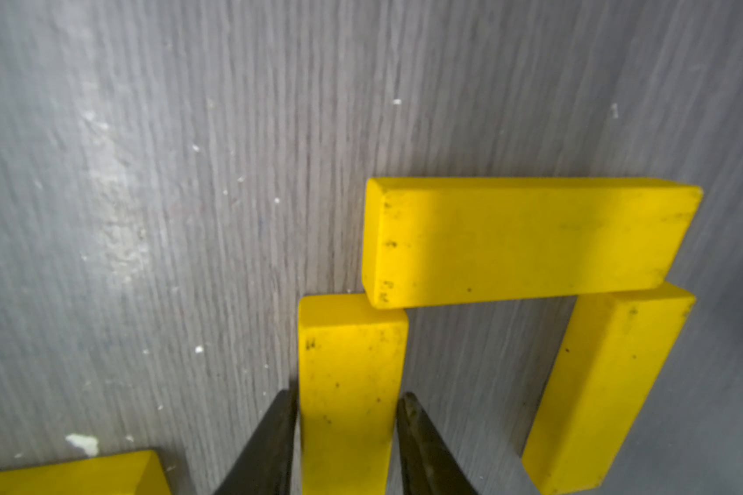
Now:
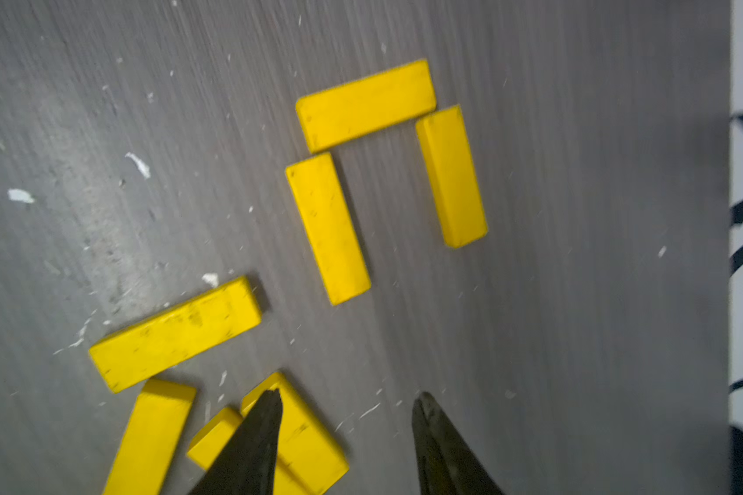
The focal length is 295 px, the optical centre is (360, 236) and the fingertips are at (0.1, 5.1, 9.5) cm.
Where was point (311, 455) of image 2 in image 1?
out of view
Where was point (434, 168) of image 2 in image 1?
[584, 383]
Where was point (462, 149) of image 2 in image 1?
[647, 375]
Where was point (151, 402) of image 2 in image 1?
out of view
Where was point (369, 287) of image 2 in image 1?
out of view
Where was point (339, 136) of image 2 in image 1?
[441, 297]
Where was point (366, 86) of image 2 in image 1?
[547, 199]
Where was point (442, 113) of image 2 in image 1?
[662, 301]
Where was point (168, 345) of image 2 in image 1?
out of view
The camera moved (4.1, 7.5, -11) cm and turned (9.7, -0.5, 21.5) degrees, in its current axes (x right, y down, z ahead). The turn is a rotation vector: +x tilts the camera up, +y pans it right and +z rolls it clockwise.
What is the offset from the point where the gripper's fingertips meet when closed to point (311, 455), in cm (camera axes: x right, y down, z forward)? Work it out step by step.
Same point in image 1: out of view, so can't triangulate
Depth by eye: about 20.6 cm
Right of the camera: about -3.5 cm
Down from the camera: about 14.3 cm
Offset = (right, down, depth) - fingertips = (-3.5, 14.3, 20.6) - (0.1, 5.1, 9.5) = (-3.6, 9.2, 11.1) cm
Would closing now pinch that exact spot? no
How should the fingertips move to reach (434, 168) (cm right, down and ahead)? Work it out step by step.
Same point in image 1: (584, 383)
Lens distortion: small
Corrected for the turn = (584, 383) rotated by (-9.7, 0.5, -21.5) degrees = (657, 346)
Disparity in x = 657 - 434 = 223 px
Pixels from centre = 657 - 360 = 297 px
Depth = (focal length * move right - pixels from centre * move ahead) / disparity = (295 * 4.1 - 297 * (-11)) / 223 = (1209.5 - (-3267)) / 223 = 4476.5 / 223 = 20.1 cm
Right of the camera: about 5.0 cm
Down from the camera: about -4.3 cm
Offset = (right, down, depth) - fingertips = (5.0, -4.3, 20.1) - (0.1, 5.1, 9.5) = (4.9, -9.4, 10.6) cm
Would closing now pinch that exact spot? no
